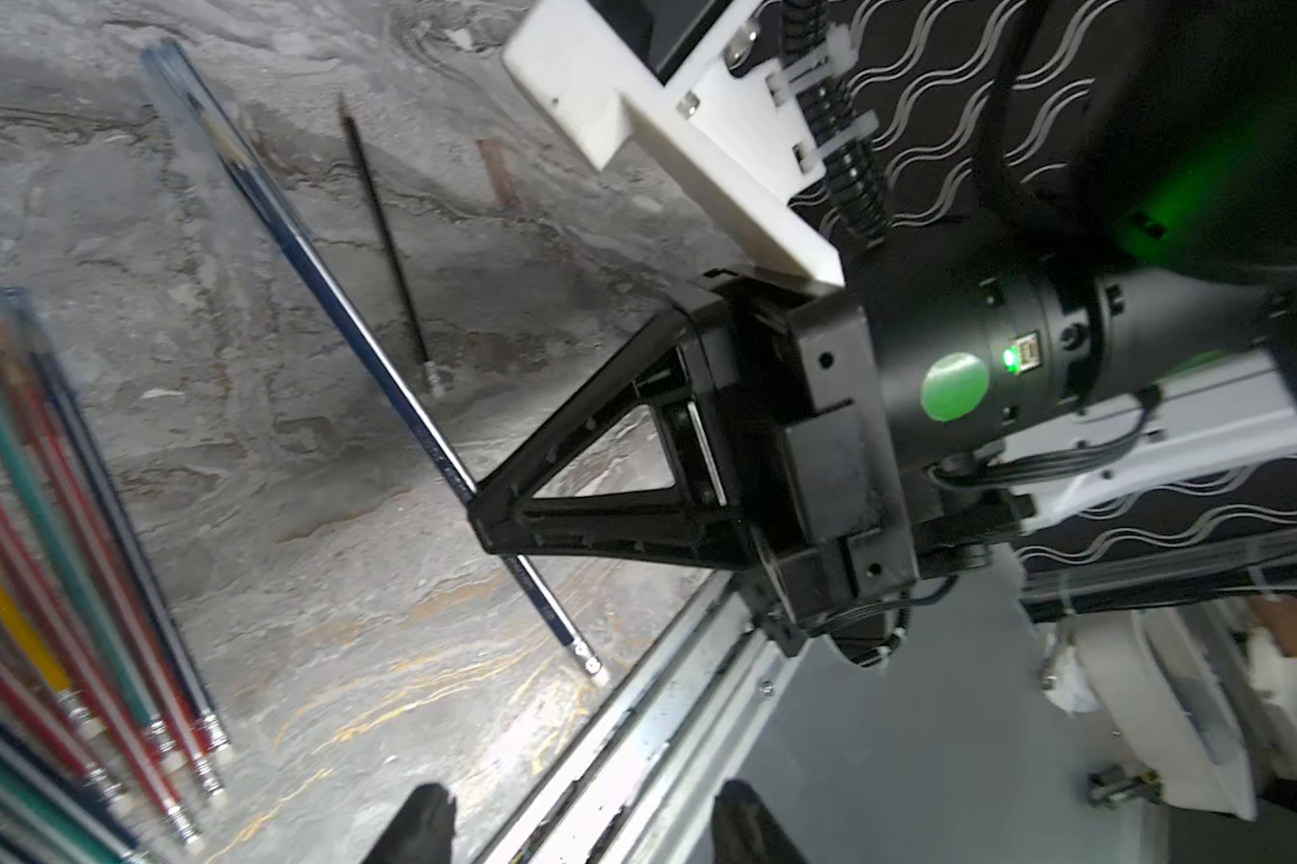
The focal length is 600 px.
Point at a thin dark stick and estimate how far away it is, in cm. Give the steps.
Location: (355, 140)
Edges: (342, 101), (436, 392)
Span in the image = √((436 - 342)² + (392 - 101)²) = 306 px
Real span ≈ 17.9 cm
Depth = focal length × real span / span in the image = 600 × 17.9 / 306 = 35.1 cm
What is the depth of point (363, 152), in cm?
35.5
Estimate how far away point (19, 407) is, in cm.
22.9
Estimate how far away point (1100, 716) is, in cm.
66.7
